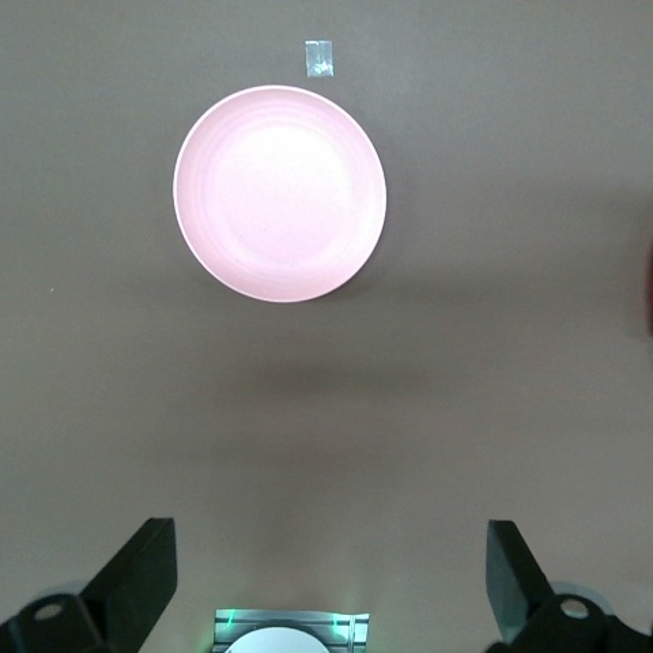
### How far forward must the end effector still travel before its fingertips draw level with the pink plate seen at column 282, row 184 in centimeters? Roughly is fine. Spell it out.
thirty-six centimetres

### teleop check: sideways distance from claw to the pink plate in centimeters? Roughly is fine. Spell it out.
left seven centimetres

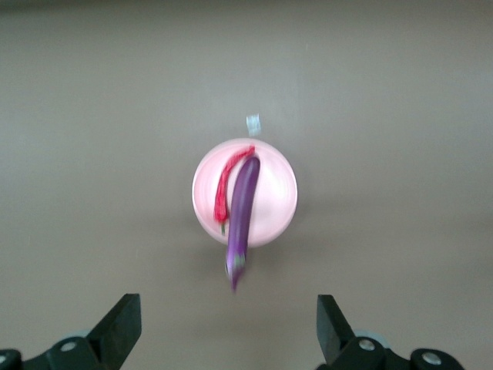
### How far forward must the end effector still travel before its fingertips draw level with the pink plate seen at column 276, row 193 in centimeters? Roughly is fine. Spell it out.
forty-two centimetres

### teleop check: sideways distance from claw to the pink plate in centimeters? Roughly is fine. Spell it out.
right six centimetres

